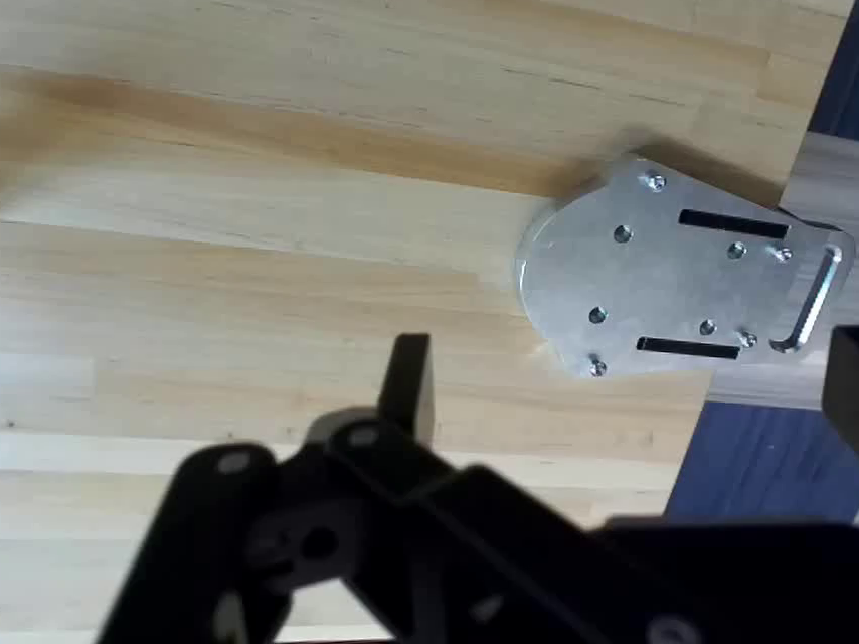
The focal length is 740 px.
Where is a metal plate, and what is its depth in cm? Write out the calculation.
Position in the image: (660, 263)
Endpoints: (641, 372), (711, 186)
Size in the image = √((711 − 641)² + (372 − 186)²) = 199 px
Actual size ≈ 16.5 cm
Distance from the camera = focal length × actual size / size in the image = 740 × 16.5 / 199 = 61.4 cm
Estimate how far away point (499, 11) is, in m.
0.494
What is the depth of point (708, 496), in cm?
189.2
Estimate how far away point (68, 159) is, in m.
0.476
